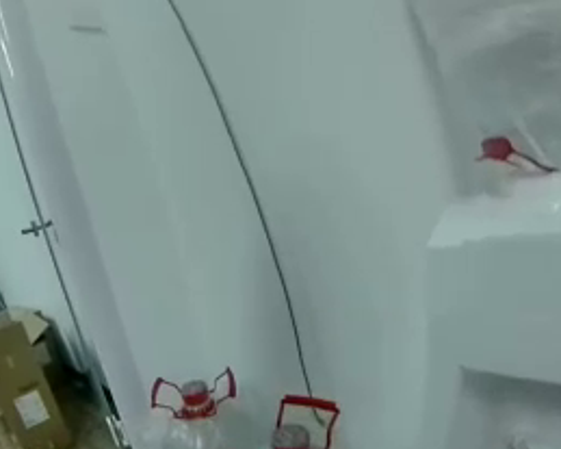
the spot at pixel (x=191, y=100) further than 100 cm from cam No.
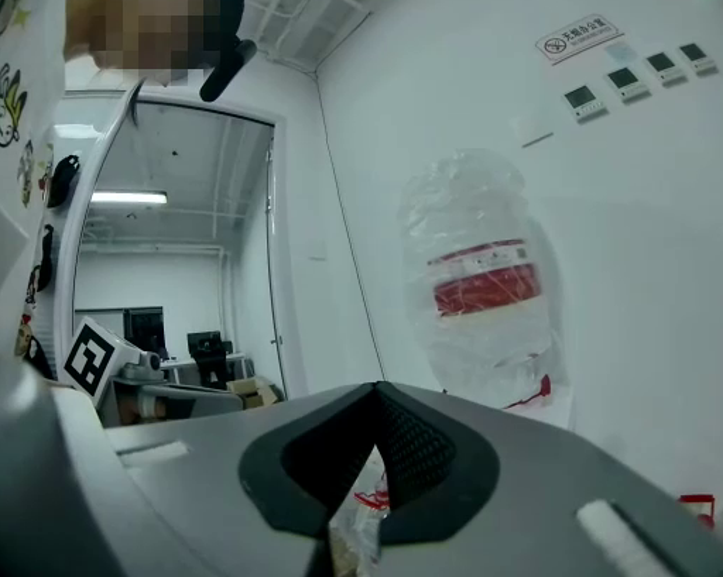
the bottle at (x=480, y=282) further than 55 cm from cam No.
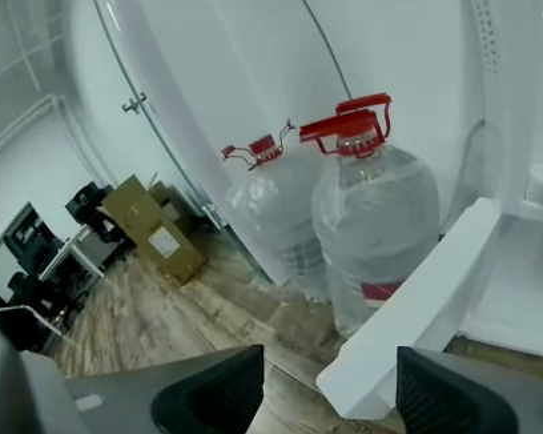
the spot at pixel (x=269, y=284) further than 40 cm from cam Yes.
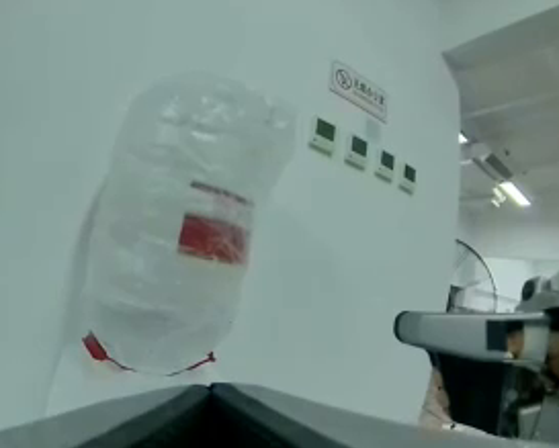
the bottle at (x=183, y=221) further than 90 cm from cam No.
